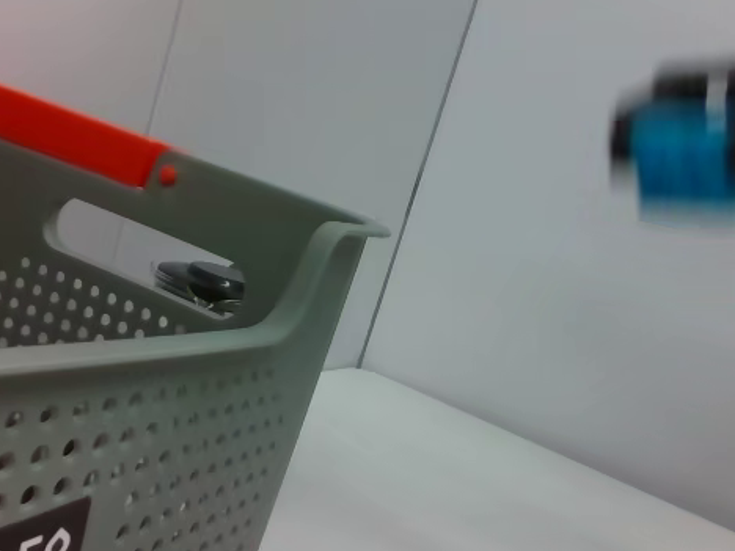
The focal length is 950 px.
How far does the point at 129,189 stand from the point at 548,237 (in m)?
0.541

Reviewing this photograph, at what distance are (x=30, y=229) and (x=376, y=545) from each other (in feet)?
0.874

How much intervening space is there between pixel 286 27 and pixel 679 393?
46.7 cm

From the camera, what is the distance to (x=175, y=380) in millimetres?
262

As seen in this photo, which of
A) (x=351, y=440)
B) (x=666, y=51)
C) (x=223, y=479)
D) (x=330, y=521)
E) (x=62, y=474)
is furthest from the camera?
(x=666, y=51)

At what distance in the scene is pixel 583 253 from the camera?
885 millimetres

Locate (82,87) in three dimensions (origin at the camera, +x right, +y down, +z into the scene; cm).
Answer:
(-16.2, -10.7, 55.2)

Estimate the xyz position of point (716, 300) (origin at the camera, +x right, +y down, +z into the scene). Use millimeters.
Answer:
(305, 22, 842)

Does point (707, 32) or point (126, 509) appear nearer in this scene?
point (126, 509)

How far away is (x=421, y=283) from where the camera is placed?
0.946m

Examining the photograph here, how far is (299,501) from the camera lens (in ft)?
1.932

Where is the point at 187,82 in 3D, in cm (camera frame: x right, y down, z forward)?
(-11.7, -12.5, 62.6)

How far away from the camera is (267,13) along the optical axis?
67.6cm

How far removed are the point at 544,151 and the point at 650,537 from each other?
362mm

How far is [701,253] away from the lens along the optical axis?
84.6 cm

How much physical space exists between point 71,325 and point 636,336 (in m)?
0.571

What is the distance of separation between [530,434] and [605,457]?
0.072m

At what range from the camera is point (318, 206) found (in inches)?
15.25

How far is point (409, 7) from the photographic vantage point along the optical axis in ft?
2.728

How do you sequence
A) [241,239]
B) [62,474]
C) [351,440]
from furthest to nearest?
1. [351,440]
2. [241,239]
3. [62,474]

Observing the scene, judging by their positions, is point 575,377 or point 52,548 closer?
point 52,548

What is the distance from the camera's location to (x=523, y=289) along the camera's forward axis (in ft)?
2.976

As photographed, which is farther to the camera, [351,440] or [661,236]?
[661,236]
